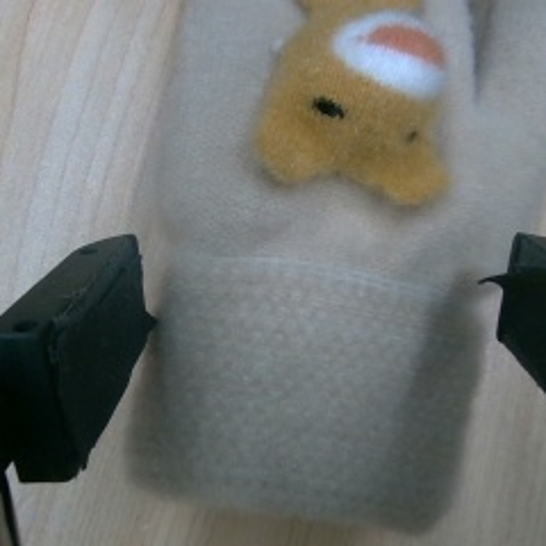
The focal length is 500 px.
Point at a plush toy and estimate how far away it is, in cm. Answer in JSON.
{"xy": [349, 112], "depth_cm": 9.1}
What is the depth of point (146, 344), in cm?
9.9
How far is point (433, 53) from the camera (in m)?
0.092
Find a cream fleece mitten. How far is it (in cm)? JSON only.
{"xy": [303, 394], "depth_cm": 9.7}
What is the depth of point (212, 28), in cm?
12.0
